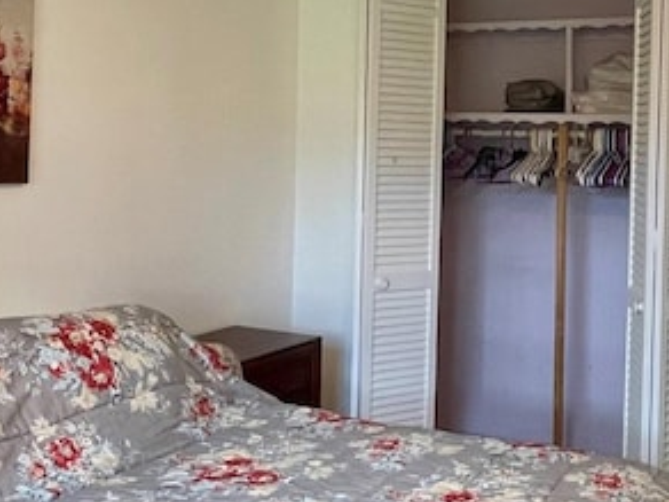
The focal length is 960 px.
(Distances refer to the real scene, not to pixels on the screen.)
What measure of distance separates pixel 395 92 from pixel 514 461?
1762 millimetres

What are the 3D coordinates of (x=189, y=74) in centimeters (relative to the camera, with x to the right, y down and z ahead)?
(-52, -64, 351)

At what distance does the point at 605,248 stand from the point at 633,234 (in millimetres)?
883

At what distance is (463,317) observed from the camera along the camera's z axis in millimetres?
4534

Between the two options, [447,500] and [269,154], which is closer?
[447,500]

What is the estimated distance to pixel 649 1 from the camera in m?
3.15

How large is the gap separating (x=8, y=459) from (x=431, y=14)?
233 cm

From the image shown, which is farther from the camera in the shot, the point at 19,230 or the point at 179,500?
the point at 19,230

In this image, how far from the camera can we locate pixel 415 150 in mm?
3787

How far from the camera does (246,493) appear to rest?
2.18m

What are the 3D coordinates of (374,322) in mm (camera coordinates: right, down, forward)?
(161, 274, 3765)

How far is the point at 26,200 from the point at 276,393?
110 centimetres

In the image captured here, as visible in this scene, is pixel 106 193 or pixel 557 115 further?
pixel 557 115

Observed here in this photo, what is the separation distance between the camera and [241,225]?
3.86m

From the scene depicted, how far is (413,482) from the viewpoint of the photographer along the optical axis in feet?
7.33

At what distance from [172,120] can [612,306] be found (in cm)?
205

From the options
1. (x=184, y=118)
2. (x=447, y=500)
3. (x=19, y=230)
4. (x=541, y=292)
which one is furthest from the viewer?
(x=541, y=292)

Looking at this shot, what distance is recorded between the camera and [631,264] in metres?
3.27

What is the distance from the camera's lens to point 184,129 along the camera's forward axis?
3523 millimetres

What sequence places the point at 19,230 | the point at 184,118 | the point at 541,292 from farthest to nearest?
the point at 541,292 > the point at 184,118 > the point at 19,230

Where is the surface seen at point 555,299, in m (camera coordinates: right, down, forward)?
(0.96, 0.21, 4.10)

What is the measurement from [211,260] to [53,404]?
53.8 inches

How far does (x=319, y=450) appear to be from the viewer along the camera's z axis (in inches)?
97.4
